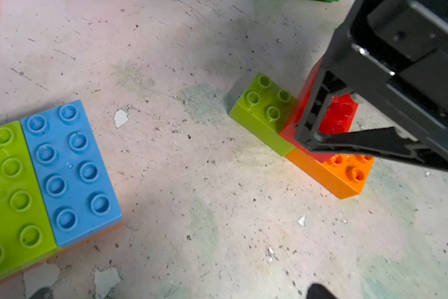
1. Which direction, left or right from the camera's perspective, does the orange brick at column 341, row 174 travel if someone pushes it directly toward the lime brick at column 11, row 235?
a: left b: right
a
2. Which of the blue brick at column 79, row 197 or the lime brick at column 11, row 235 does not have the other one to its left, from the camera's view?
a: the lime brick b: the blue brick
a
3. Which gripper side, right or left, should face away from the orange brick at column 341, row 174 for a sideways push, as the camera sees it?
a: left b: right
a
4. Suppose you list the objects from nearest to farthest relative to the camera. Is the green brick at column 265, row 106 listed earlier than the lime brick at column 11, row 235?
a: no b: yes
a
